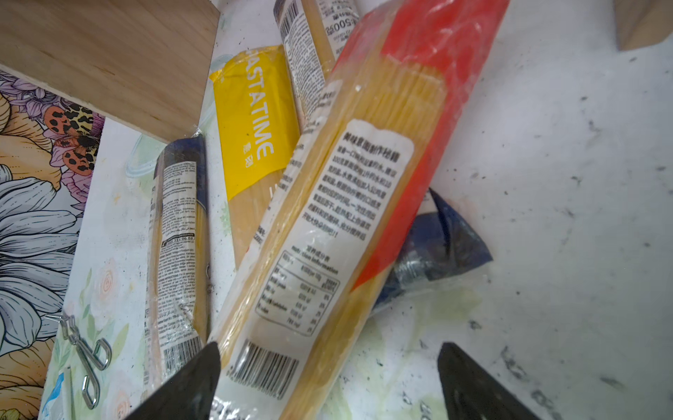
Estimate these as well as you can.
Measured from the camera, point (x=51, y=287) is 18.7 inches away.
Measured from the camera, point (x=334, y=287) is 3.9 inches away.
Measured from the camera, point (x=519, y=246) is 4.8 inches away.
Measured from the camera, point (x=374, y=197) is 3.8 inches away.
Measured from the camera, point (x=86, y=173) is 21.0 inches away.
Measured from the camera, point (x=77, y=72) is 8.4 inches away.
